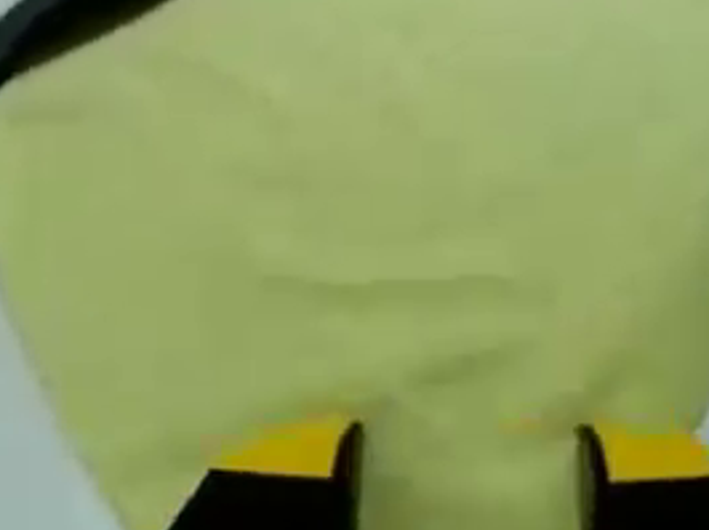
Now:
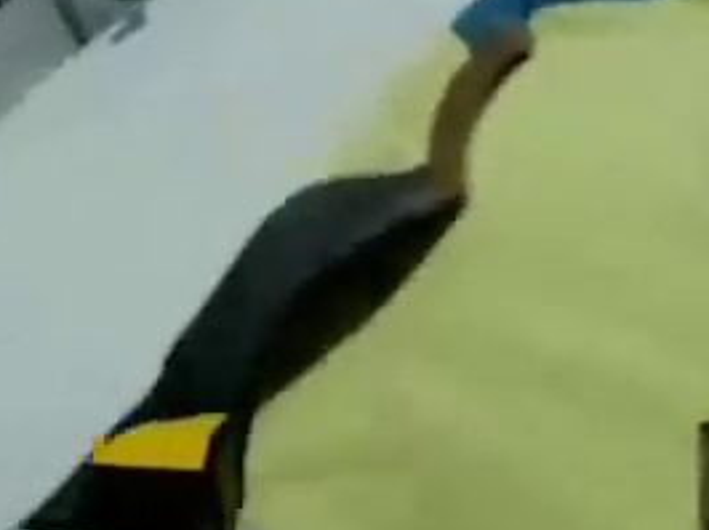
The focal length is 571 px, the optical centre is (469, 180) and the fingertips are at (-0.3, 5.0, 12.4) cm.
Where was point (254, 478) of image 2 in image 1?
out of view
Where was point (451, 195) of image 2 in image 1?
out of view
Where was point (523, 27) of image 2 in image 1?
out of view
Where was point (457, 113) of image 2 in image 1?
out of view
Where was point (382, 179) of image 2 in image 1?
out of view
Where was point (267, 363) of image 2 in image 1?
[22, 49]
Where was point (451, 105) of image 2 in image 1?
out of view
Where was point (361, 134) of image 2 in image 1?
out of view
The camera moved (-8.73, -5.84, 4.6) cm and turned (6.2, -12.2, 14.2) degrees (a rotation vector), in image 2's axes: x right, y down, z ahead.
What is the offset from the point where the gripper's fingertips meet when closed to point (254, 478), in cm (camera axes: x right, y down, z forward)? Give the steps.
Same point in image 1: out of view, so can't triangulate
Depth ≈ 16.8 cm
Right of the camera ≈ -7.4 cm
Down from the camera ≈ 10.3 cm
From the fingertips = (right, down, depth) - fingertips = (-7.4, 10.3, 16.8) - (-0.3, 5.0, 12.4) = (-7.1, 5.3, 4.4) cm
Between the fingers? no
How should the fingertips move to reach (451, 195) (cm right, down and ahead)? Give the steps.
Same point in image 1: out of view, so can't triangulate
Depth ≈ 24.2 cm
Right of the camera = (x - centre x) * depth / focal length = (451 - 469) * 24.2 / 571 = -0.8 cm
Down from the camera = (y - centre y) * depth / focal length = (195 - 180) * 24.2 / 571 = 0.6 cm
From the fingertips = (right, down, depth) - fingertips = (-0.8, 0.6, 24.2) - (-0.3, 5.0, 12.4) = (-0.5, -4.4, 11.8) cm
Between the fingers? no
